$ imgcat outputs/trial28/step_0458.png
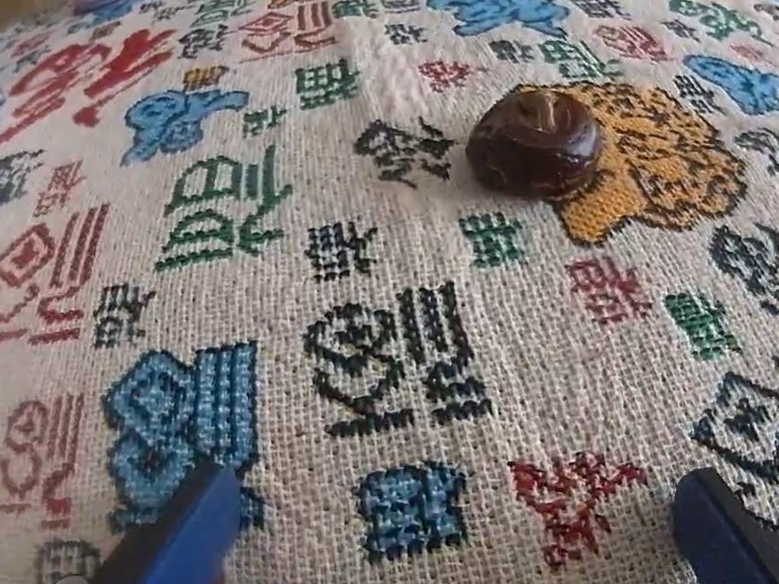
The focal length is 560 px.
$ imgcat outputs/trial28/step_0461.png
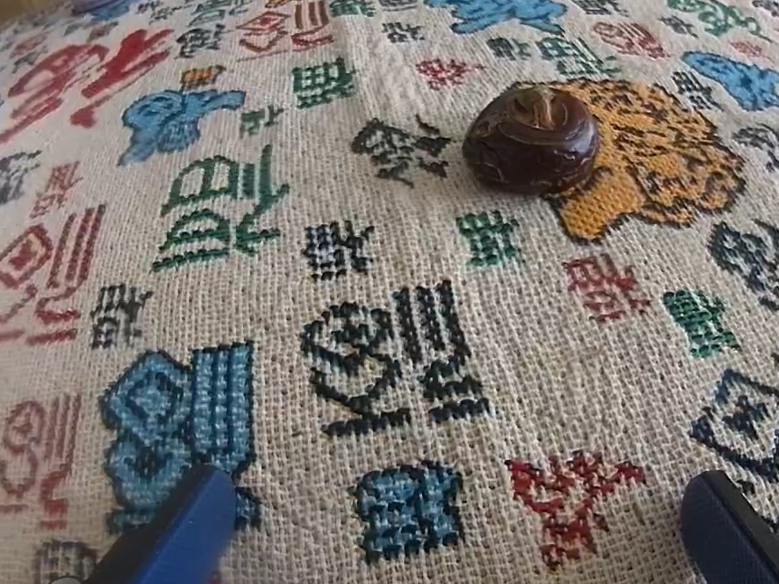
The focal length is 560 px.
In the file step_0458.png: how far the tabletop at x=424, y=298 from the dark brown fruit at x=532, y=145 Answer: The 3D distance between the tabletop at x=424, y=298 and the dark brown fruit at x=532, y=145 comes to 5.4 cm.
